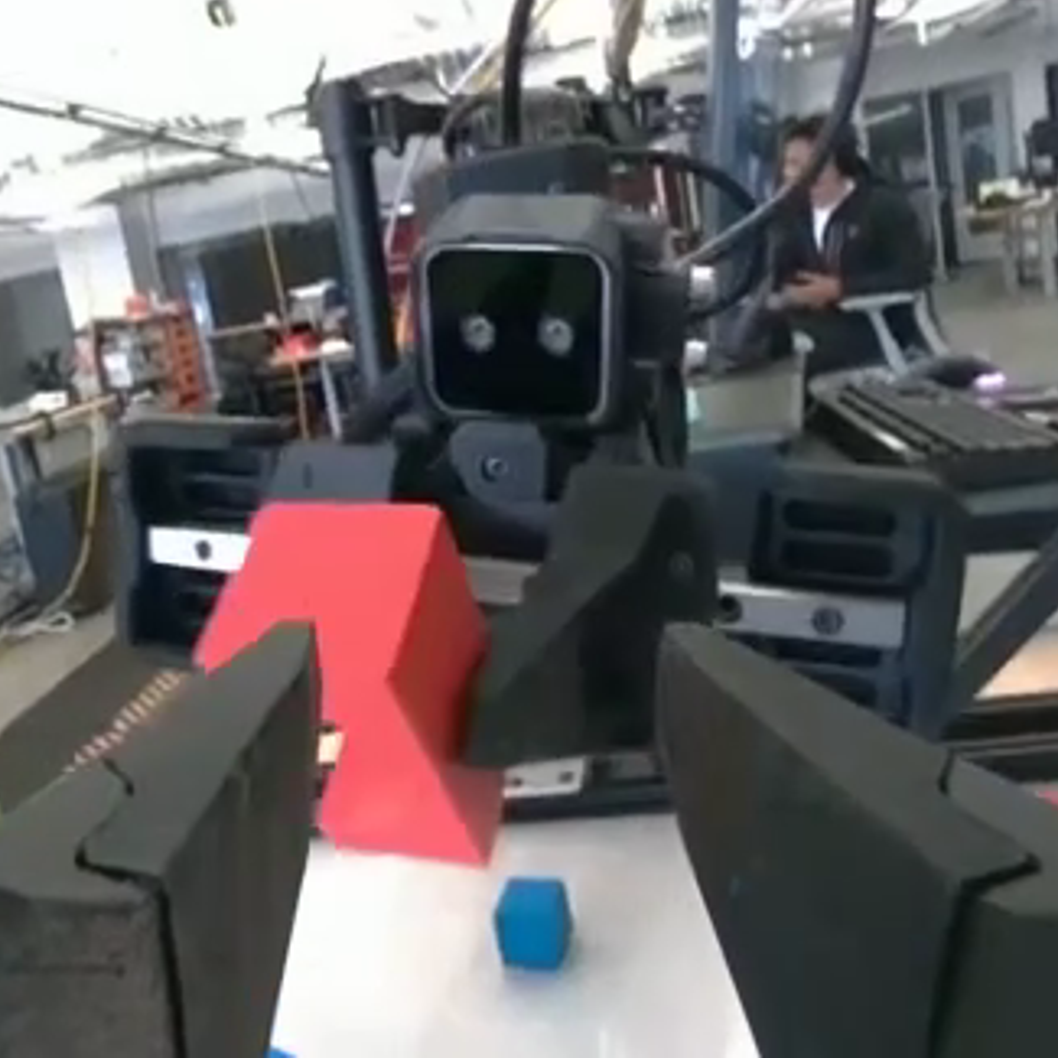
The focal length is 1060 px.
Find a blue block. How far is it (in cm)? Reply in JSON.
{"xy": [535, 926], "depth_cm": 50.8}
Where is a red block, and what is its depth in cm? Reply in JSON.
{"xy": [356, 568], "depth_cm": 15.2}
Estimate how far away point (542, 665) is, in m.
0.177
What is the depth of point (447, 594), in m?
0.157
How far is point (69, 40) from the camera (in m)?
4.469
